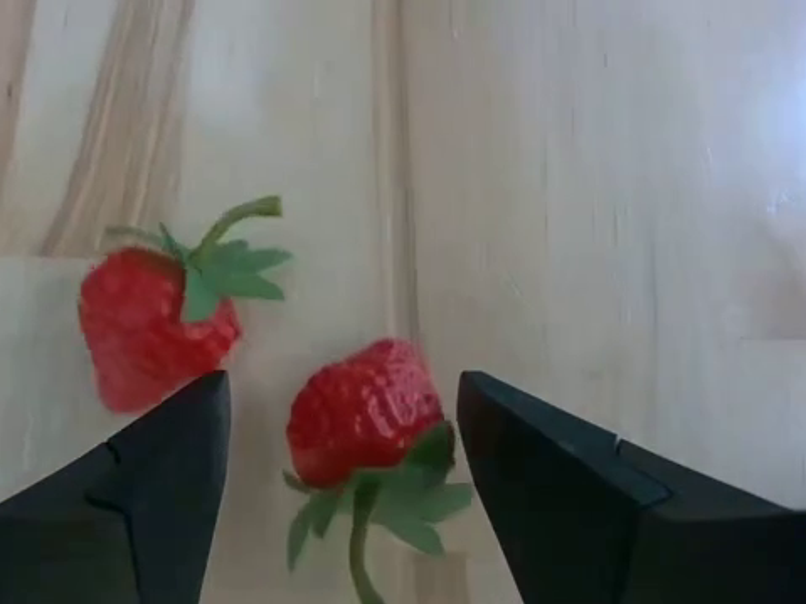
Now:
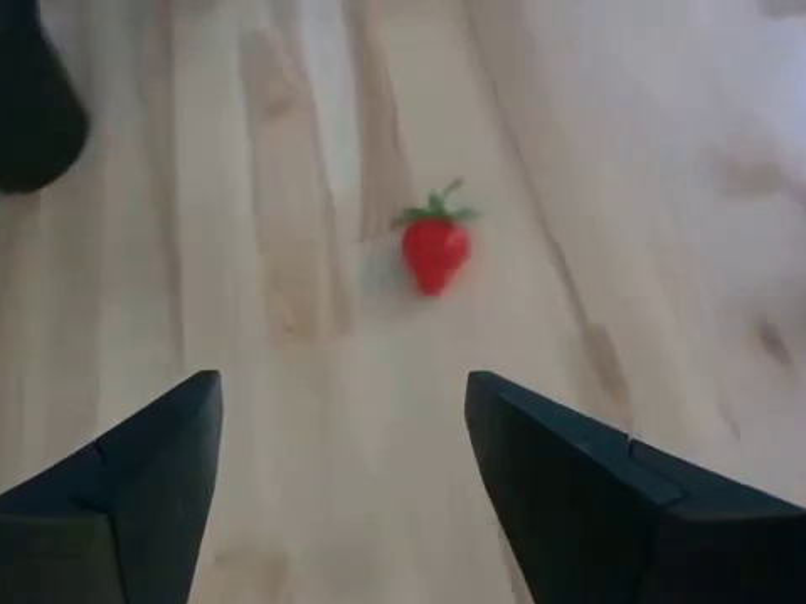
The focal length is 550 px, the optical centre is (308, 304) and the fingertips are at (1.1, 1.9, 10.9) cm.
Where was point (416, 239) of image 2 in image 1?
[117, 288]
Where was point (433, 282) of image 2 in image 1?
[129, 388]
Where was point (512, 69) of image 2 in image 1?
out of view
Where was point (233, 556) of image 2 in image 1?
out of view
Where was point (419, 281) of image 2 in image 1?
[101, 378]
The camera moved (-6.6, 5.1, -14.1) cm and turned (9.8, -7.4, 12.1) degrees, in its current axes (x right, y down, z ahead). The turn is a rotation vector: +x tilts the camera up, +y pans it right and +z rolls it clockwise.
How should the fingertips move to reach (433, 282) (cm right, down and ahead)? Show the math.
Same point in image 1: (129, 388)
Lens distortion: small
Corrected for the turn = (129, 388) rotated by (-9.8, 7.4, -12.1) degrees = (230, 512)
Parallax in y = 512 - 282 = 230 px
Pixels from centre = 512 - 304 = 208 px
Depth = (focal length × move down - pixels from centre × move ahead) / parallax = (550 × 5.1 - 208 × (-14.1)) / 230 = (2805 - (-2932.8)) / 230 = 5737.8 / 230 = 24.9 cm
Right of the camera = (x - centre x) × depth / focal length = (433 - 308) × 24.9 / 550 = 5.7 cm
Down from the camera = (y - centre y) × depth / focal length = (282 - 304) × 24.9 / 550 = -1.0 cm
Offset = (right, down, depth) - fingertips = (5.7, -1.0, 24.9) - (1.1, 1.9, 10.9) = (4.6, -2.9, 14.0) cm
Between the fingers? no
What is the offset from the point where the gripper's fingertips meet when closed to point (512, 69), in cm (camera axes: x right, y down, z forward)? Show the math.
Same point in image 1: out of view, so can't triangulate
Estimated depth ≈ 30.7 cm
Right of the camera = (x - centre x) × depth / focal length = (512 - 308) × 30.7 / 550 = 11.4 cm
Down from the camera = (y - centre y) × depth / focal length = (69 - 304) × 30.7 / 550 = -13.1 cm
Offset = (right, down, depth) - fingertips = (11.4, -13.1, 30.7) - (1.1, 1.9, 10.9) = (10.3, -15.0, 19.8) cm
Between the fingers? no
